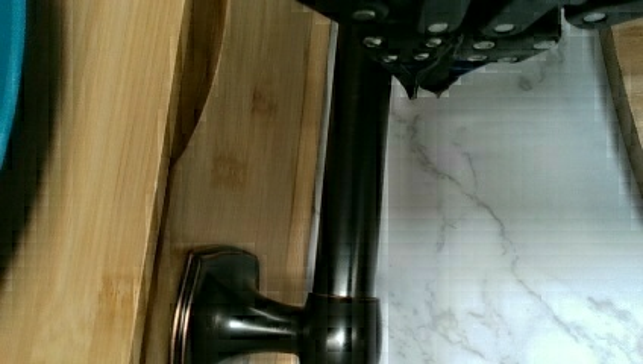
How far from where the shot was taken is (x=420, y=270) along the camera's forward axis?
205 millimetres

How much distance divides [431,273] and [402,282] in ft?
0.044

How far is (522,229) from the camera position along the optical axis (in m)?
0.193

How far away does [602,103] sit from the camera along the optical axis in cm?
19.0

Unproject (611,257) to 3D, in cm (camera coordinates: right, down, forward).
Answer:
(10.9, 3.1, 18.1)

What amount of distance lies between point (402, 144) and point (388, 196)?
0.025m

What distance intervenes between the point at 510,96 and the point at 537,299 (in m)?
0.085

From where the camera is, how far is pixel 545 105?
197 millimetres

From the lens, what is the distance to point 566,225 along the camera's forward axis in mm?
188

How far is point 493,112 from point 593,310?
3.46 inches

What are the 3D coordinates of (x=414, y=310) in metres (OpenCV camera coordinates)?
(0.038, 0.058, 0.205)

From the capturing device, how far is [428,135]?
0.212 metres

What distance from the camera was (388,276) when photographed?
0.691 ft

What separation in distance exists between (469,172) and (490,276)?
0.147ft

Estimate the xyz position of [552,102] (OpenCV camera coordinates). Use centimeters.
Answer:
(9.3, -3.1, 19.6)

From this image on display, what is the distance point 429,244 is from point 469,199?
0.026m

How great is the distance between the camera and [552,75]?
0.198 meters

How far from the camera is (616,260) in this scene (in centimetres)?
18.0
